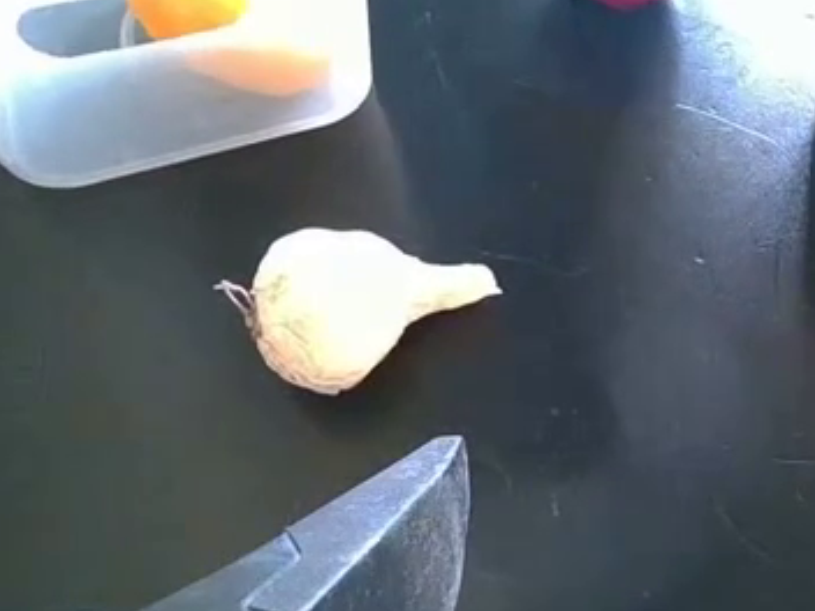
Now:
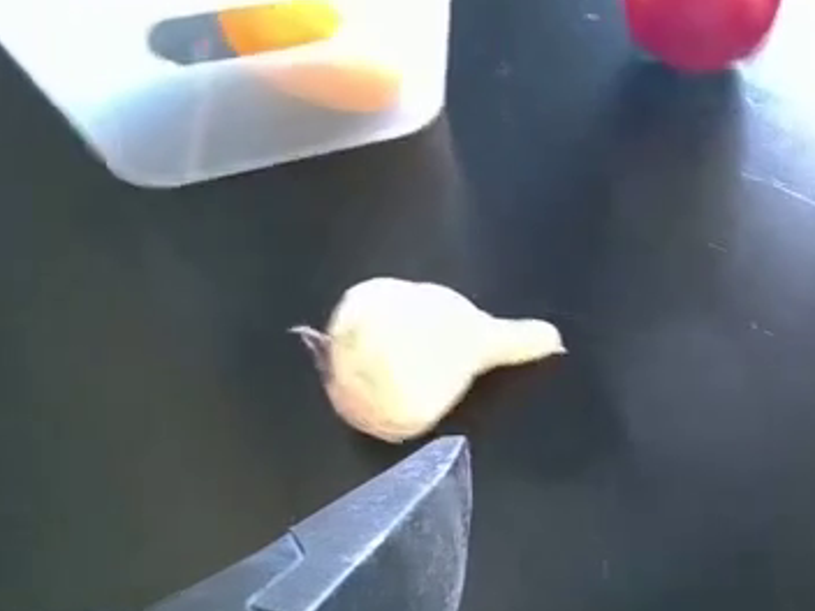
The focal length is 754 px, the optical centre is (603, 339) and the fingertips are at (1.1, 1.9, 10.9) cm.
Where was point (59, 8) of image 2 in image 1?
out of view
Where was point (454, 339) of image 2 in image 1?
[386, 287]
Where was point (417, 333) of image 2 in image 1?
[348, 283]
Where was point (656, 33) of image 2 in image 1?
out of view
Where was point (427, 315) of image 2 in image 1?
[354, 265]
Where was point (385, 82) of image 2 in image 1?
[311, 64]
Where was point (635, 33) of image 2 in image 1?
out of view
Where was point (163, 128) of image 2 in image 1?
[62, 125]
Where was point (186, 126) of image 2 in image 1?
[89, 121]
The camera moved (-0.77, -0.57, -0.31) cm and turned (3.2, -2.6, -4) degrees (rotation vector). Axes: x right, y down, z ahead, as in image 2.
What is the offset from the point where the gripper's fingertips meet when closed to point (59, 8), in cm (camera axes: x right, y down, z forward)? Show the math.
In image 1: out of view, so can't triangulate
Estimated depth: about 20.2 cm
Right of the camera: about -14.8 cm
Down from the camera: about -9.0 cm
Offset = (right, down, depth) - fingertips = (-14.8, -9.0, 20.2) - (1.1, 1.9, 10.9) = (-15.9, -10.9, 9.3) cm
Between the fingers? no
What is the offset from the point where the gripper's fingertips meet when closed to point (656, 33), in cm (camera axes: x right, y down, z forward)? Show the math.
In image 1: out of view, so can't triangulate
Estimated depth: about 30.7 cm
Right of the camera = (x - centre x) * depth / focal length = (656 - 603) * 30.7 / 754 = 2.2 cm
Down from the camera = (y - centre y) * depth / focal length = (33 - 339) * 30.7 / 754 = -12.5 cm
Offset = (right, down, depth) - fingertips = (2.2, -12.5, 30.7) - (1.1, 1.9, 10.9) = (1.1, -14.4, 19.8) cm
Between the fingers? no
